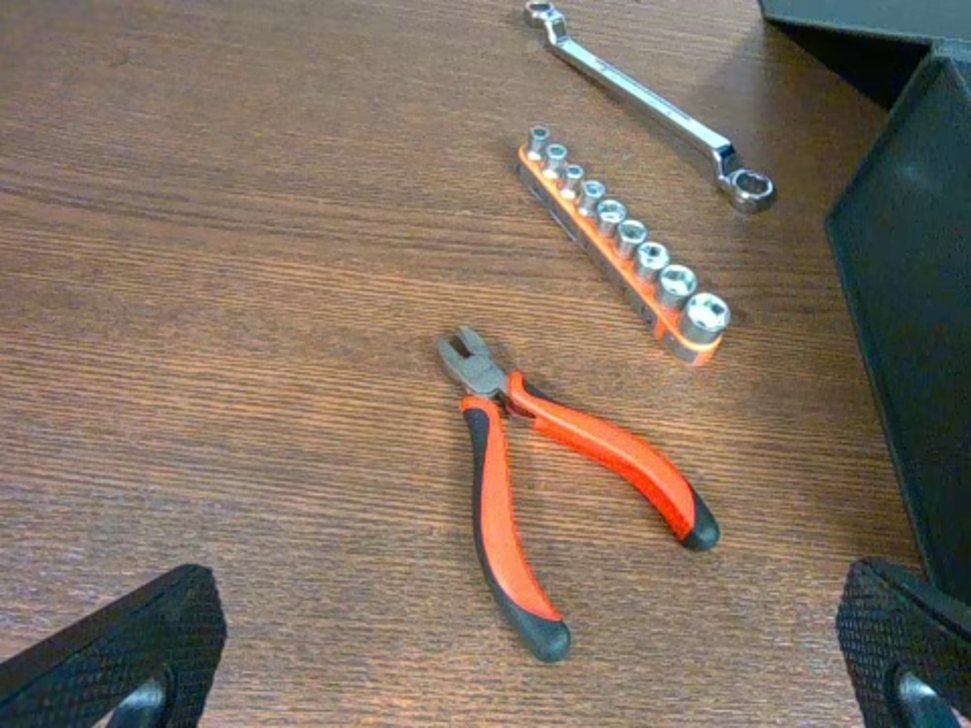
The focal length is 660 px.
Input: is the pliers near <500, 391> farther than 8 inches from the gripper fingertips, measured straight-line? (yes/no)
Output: No
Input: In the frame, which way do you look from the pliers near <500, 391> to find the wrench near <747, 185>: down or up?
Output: up
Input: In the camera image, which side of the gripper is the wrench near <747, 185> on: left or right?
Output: right
